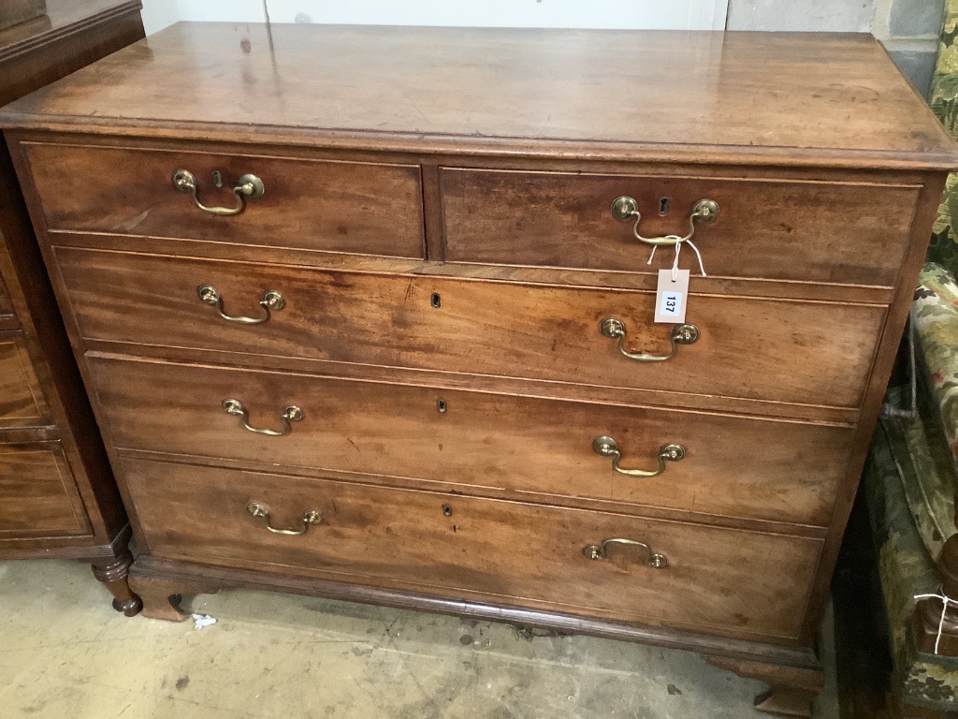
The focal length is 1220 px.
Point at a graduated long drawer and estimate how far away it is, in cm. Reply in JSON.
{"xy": [476, 328], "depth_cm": 149.1}
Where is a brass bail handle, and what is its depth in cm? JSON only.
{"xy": [694, 217], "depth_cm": 135.4}
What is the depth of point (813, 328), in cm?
140.7
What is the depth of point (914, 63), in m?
1.71
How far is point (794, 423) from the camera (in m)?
1.47
